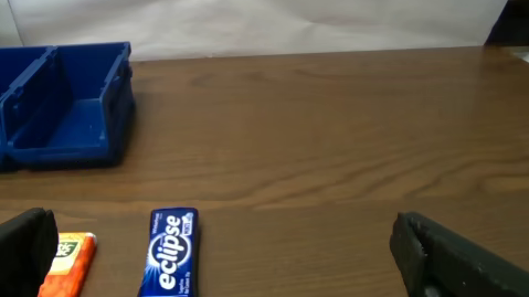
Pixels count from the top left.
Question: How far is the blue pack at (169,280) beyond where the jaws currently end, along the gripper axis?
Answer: Estimated 84 mm.

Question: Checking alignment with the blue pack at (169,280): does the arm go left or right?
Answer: It's left for the blue pack at (169,280).

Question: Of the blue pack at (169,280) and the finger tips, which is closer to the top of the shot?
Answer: The finger tips are nearer the top of the shot than the blue pack at (169,280).

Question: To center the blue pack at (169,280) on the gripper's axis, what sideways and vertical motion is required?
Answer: The gripper should go 41 mm to the left and 149 mm down.

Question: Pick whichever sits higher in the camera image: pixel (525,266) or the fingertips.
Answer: The fingertips are higher in the camera image.

